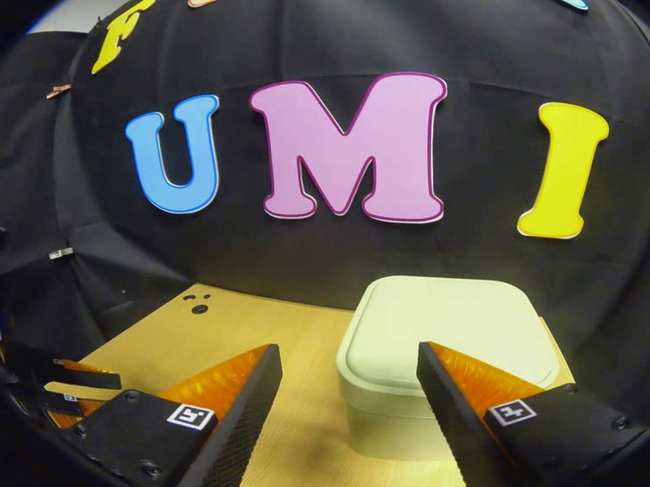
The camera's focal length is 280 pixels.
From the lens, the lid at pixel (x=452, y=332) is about 9 inches away.
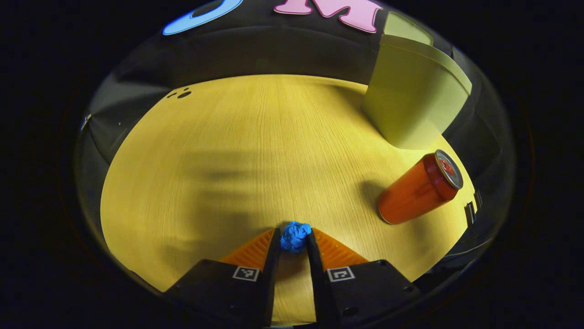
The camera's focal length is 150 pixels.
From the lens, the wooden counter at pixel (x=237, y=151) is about 8 inches away.
